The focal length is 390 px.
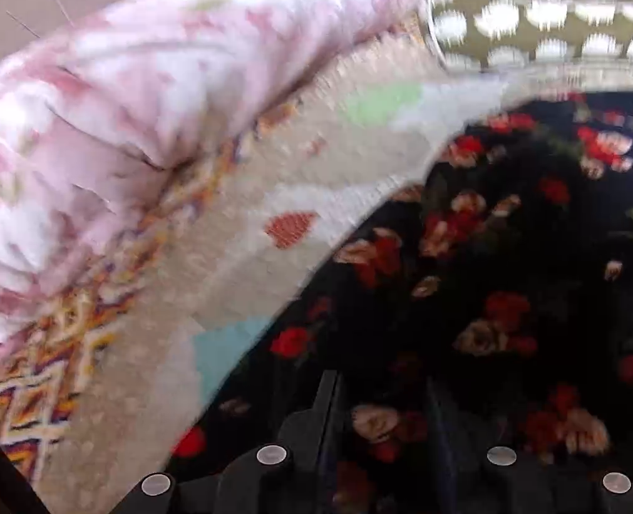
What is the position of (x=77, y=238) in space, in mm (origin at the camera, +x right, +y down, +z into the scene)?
(-316, -28, 436)

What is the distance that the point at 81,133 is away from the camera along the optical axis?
0.372 metres

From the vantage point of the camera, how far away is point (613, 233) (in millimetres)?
105

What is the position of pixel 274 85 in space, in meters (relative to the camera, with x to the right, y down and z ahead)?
(-0.067, -0.244, 0.512)

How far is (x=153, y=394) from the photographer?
0.723ft

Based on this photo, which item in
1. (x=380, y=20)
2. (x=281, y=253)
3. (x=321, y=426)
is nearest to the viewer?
(x=321, y=426)

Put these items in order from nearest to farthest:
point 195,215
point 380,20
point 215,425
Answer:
point 215,425
point 195,215
point 380,20

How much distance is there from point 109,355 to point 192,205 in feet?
0.615

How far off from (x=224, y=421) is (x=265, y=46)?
481 millimetres

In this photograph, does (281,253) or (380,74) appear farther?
(380,74)

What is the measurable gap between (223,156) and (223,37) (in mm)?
154

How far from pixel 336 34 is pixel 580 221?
56.1 cm

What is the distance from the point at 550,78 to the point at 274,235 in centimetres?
30.5

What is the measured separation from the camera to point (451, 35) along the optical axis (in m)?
0.374

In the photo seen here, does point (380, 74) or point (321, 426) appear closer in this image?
point (321, 426)

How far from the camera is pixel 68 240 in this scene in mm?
426

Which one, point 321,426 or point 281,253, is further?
point 281,253

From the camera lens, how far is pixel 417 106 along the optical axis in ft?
1.136

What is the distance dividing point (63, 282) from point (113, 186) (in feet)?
0.478

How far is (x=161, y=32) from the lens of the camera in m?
0.382

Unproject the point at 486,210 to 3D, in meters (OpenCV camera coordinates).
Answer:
(0.069, -0.020, 0.145)

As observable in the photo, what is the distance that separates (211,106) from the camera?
1.497ft

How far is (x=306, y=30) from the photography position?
49.8cm
